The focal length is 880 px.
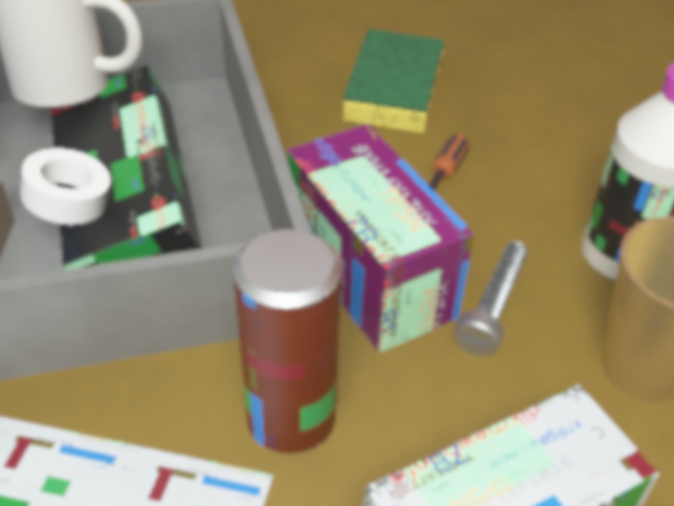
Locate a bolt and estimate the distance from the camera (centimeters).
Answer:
(482, 323), 54.5 centimeters

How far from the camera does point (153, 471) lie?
49.8cm

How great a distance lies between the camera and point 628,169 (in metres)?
0.566

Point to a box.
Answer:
(383, 235)

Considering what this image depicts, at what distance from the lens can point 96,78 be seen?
0.657 meters

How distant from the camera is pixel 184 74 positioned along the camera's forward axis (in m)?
0.767

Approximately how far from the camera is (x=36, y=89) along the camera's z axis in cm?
64.1

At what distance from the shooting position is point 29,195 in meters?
0.554

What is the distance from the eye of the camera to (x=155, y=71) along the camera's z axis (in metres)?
0.759

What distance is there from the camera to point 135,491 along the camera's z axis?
0.488m

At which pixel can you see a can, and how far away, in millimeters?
(288, 339), 432 millimeters
